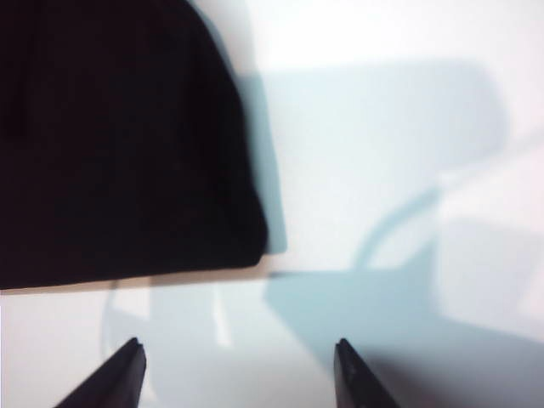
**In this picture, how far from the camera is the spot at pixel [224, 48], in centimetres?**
13.2 cm

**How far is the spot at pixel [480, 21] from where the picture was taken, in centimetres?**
9.3 cm

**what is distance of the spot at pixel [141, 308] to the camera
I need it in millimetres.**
171 mm

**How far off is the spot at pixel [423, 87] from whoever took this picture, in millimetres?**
101 mm

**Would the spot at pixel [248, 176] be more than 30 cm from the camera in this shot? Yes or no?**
No

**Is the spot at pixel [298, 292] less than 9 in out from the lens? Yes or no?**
Yes

